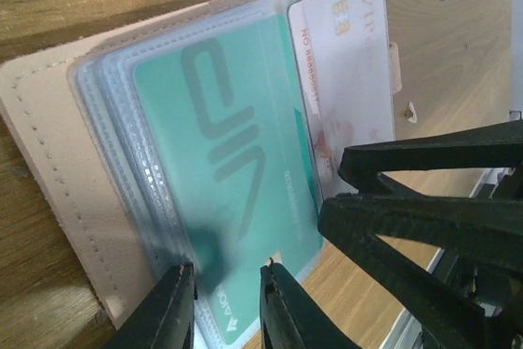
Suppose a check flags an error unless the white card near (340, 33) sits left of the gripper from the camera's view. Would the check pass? no
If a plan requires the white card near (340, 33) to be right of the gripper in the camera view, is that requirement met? yes
